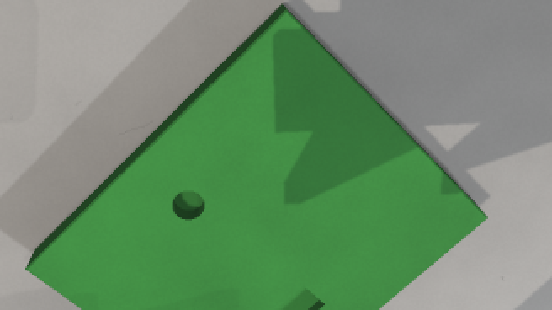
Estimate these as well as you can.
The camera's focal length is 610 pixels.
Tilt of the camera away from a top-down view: 24 deg
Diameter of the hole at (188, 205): 0.9 centimeters
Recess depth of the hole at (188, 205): 0.6 centimeters
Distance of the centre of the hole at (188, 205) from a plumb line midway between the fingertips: 2.0 centimeters
